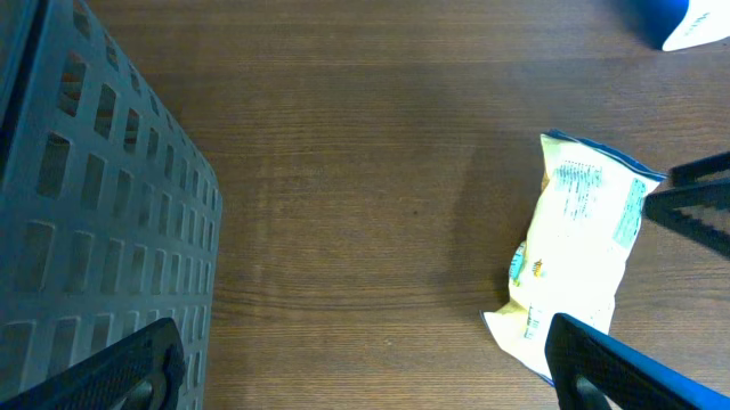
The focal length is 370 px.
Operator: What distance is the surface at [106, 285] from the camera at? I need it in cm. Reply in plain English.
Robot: From the viewpoint of this photo, the surface at [106, 285] is 18.2 centimeters away.
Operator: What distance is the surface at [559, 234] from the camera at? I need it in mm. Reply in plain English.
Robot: From the viewpoint of this photo, the surface at [559, 234] is 314 millimeters away.
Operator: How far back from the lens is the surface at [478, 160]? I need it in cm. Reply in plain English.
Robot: The camera is separated from the surface at [478, 160] by 39.3 centimeters.
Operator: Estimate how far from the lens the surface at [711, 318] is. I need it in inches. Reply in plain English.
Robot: From the viewpoint of this photo, the surface at [711, 318] is 13.6 inches away.
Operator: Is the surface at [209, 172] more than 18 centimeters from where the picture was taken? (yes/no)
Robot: Yes.
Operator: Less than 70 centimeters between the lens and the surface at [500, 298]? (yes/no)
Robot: Yes.
